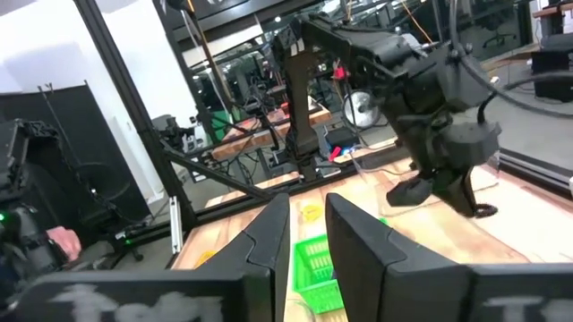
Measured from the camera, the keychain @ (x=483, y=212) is 0.44 m away.
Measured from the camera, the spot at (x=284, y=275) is 0.08 m away.
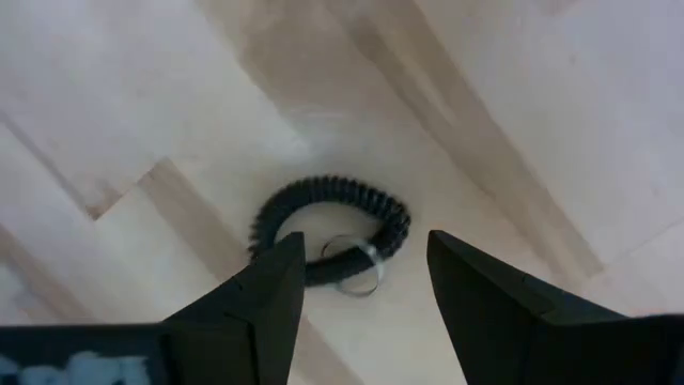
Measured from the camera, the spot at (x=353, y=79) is 0.12 m away.
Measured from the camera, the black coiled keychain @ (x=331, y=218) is 0.13 m away.
